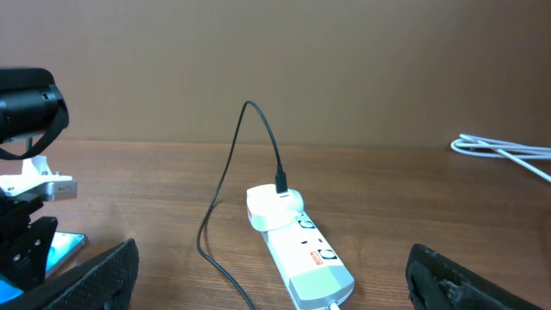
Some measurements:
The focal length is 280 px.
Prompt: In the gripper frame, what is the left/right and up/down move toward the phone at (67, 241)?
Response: It's 26.4 cm left and 17.8 cm down in the gripper's frame.

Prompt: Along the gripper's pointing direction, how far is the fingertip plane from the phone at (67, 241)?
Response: 20.2 cm.

